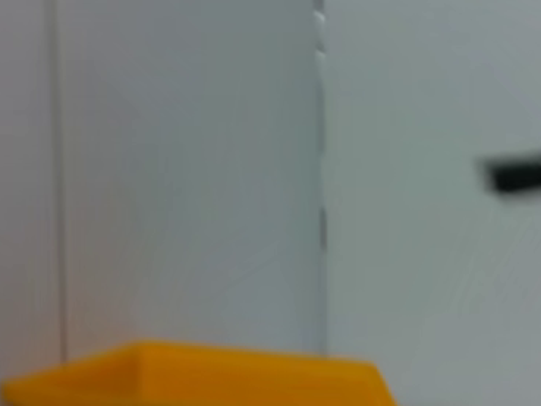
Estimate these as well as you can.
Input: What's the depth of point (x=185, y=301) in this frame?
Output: 70.6 cm
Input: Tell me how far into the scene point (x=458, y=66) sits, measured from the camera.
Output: 86.0 cm
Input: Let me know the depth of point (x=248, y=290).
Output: 79.6 cm
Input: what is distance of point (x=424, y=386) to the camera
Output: 89.4 cm
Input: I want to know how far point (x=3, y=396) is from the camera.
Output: 53.1 cm
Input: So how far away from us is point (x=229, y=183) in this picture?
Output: 76.3 cm
